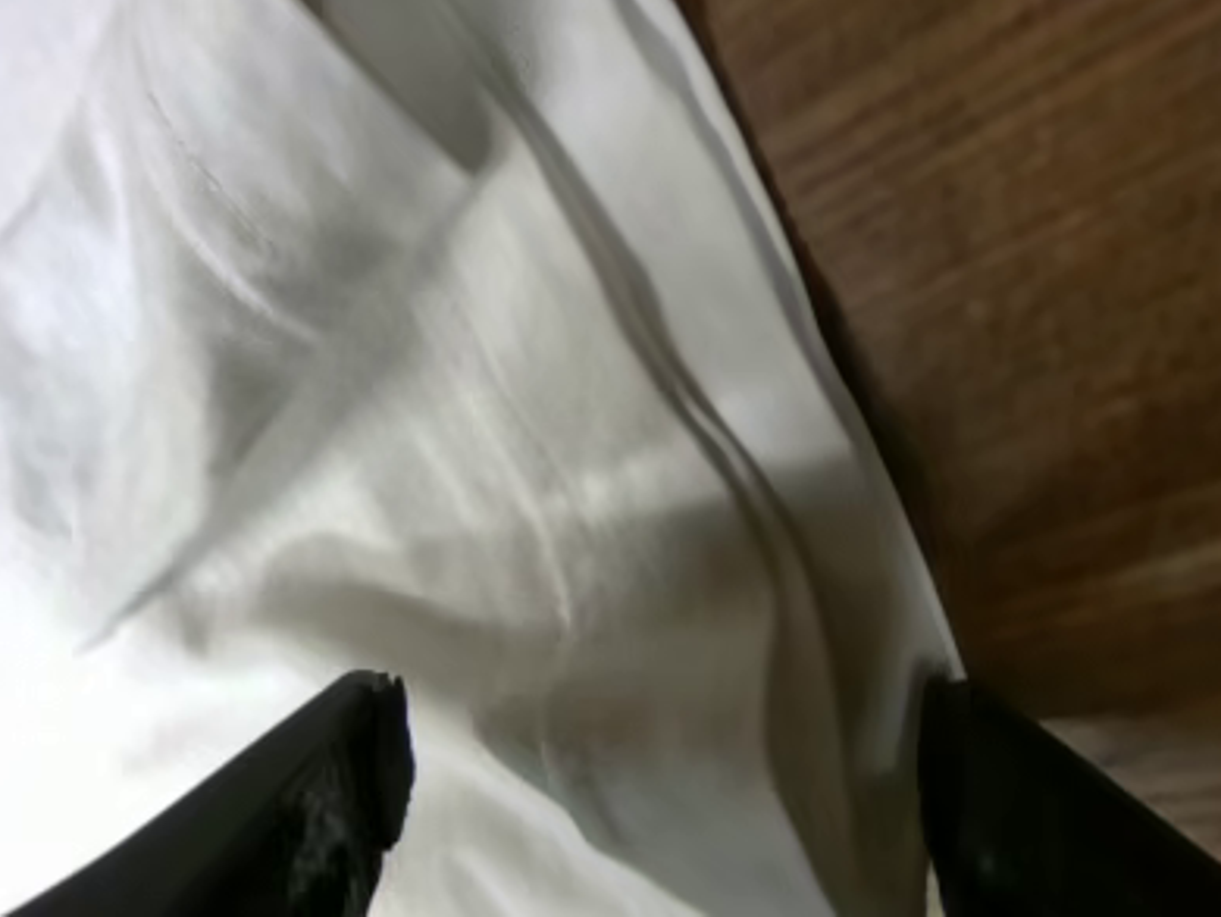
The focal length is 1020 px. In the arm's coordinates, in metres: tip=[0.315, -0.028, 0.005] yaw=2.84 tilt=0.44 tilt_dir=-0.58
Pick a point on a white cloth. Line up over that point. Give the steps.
White cloth: pixel (252, 364)
Spot straight below the gripper: (714, 649)
Offset right in the image: about -0.061 m
Offset up in the image: about 0.023 m
Image right, in the arm's axes = (cos(yaw), sin(yaw)) = (cos(2.84), sin(2.84)) = (-0.955, 0.297)
Image up, in the arm's axes = (-sin(yaw), cos(yaw)) = (-0.297, -0.955)
Move = offset right * image right + offset up * image up = -0.061 * (-0.955, 0.297) + 0.023 * (-0.297, -0.955) = (0.051, -0.040) m
Target = tip + move = (0.315, -0.028) + (0.051, -0.040) = (0.366, -0.068) m
Distance to move = sqrt(0.051^2 + (-0.040)^2) = 0.065 m
Lined up before the move (within 0.02 m)? 0.065 >= 0.02, so no
